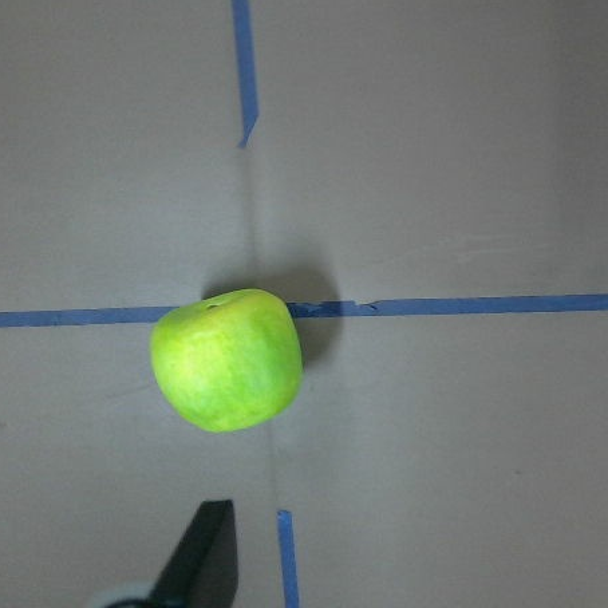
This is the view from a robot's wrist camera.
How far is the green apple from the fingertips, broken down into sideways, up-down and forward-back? Left: 8.9 cm, up: 0.7 cm, forward: 16.2 cm.
